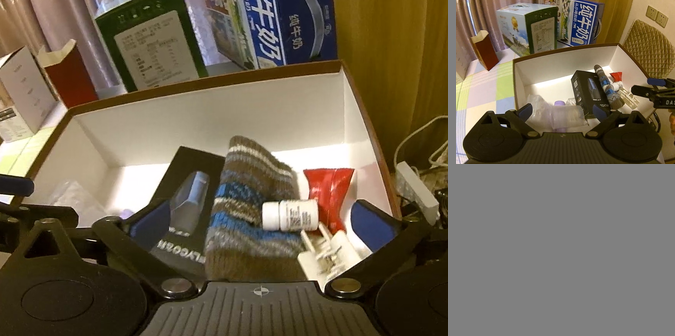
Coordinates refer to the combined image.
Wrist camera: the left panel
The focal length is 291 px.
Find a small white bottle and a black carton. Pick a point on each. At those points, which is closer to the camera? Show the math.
Small white bottle: at (291, 215), depth ≈ 23.5 cm
Black carton: at (184, 194), depth ≈ 26.1 cm
Depths: 23.5 < 26.1
Answer: small white bottle
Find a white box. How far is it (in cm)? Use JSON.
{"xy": [199, 113], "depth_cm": 31.5}
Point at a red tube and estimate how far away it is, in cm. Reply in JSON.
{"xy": [329, 190], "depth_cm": 26.2}
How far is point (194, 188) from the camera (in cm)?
26.6
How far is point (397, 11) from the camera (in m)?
0.49
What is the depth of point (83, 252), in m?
0.07
